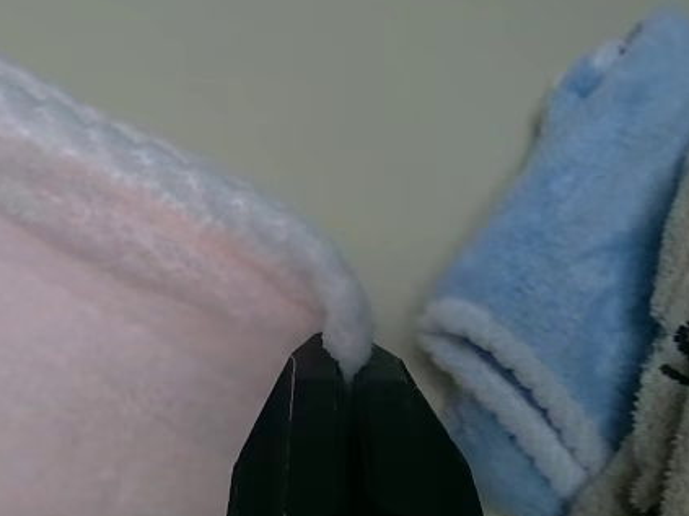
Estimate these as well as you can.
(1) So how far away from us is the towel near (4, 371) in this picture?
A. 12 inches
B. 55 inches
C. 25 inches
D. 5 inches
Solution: D
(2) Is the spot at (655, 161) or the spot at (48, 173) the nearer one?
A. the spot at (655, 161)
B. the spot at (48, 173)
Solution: B
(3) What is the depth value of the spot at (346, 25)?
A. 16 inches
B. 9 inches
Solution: B
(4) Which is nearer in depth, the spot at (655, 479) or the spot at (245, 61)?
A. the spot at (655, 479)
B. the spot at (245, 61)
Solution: A
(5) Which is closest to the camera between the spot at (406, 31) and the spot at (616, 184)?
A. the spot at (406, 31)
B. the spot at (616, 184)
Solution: B
